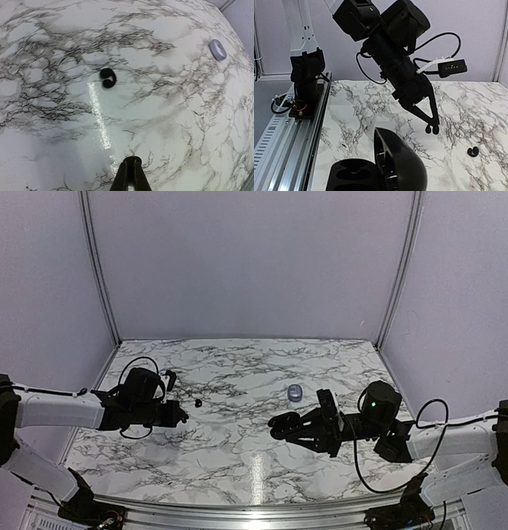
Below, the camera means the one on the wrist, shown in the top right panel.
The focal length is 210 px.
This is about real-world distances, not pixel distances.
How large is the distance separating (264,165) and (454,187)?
1.198 feet

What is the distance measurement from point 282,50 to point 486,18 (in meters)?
0.83

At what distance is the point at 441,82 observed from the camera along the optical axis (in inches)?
29.90

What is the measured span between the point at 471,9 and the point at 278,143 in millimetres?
807

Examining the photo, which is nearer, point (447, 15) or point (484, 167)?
point (484, 167)

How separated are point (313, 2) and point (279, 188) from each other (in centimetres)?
60.3

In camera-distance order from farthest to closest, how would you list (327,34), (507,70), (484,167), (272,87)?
(507,70) → (327,34) → (272,87) → (484,167)

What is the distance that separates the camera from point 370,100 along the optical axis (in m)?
0.60

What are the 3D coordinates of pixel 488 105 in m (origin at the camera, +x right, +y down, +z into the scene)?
(0.356, 0.030, 0.624)

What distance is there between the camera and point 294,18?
45.2 centimetres

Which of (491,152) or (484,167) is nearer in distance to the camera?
(484,167)

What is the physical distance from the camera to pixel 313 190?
309 millimetres

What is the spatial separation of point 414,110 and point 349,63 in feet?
1.49

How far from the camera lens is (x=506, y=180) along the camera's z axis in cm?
34.5

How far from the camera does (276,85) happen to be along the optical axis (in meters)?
0.66

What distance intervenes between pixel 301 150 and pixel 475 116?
0.47 metres

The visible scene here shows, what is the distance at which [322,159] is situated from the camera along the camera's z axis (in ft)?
1.24

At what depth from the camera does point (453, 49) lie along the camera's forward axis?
2.589 feet

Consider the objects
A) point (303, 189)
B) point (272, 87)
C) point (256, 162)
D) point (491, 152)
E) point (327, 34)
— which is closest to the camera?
point (303, 189)

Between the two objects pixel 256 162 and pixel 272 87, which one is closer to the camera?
pixel 256 162

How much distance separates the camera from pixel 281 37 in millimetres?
680

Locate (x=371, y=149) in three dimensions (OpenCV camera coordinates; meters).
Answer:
(-0.019, 0.111, 0.416)

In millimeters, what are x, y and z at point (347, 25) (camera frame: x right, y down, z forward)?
(-58, -129, 363)
